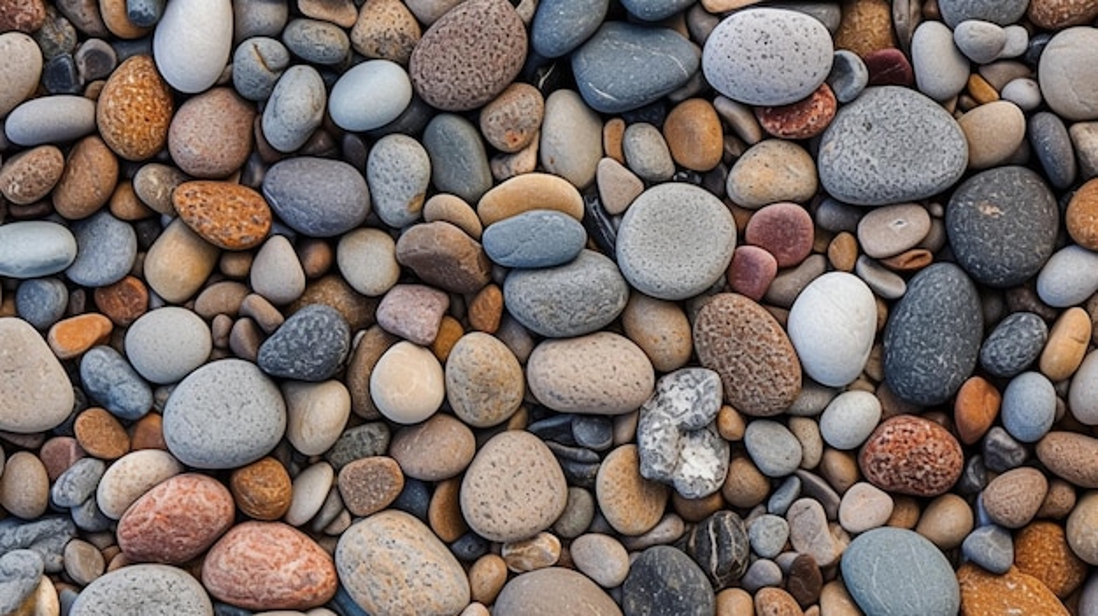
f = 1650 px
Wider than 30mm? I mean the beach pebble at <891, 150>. yes
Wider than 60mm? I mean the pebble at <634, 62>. no
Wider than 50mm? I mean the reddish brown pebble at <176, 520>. no
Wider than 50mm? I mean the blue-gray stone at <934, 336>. no
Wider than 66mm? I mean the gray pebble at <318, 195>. no
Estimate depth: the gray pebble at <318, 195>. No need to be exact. 593mm
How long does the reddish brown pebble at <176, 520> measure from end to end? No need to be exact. 43mm
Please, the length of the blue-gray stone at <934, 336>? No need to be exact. 52mm
